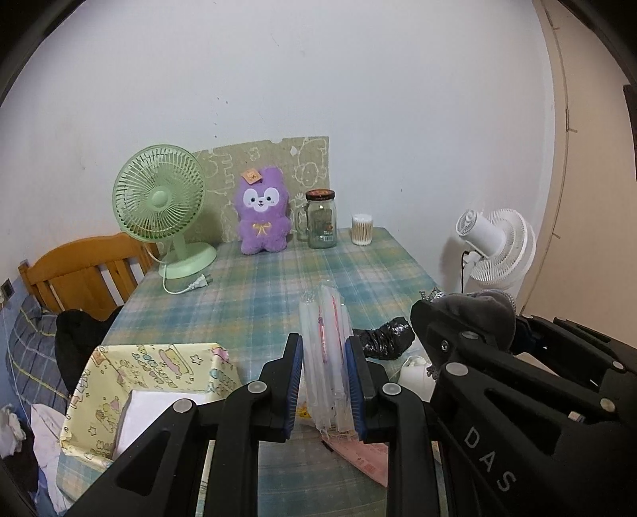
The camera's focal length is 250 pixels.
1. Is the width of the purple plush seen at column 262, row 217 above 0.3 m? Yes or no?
No
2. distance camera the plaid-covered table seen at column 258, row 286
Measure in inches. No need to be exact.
19 in
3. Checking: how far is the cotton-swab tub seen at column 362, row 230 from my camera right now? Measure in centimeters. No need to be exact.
61 cm
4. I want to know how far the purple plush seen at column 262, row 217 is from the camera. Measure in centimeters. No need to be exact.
57 cm
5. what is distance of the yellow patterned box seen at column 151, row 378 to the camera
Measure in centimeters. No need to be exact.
24 cm
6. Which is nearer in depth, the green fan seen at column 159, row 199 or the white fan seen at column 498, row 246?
The green fan
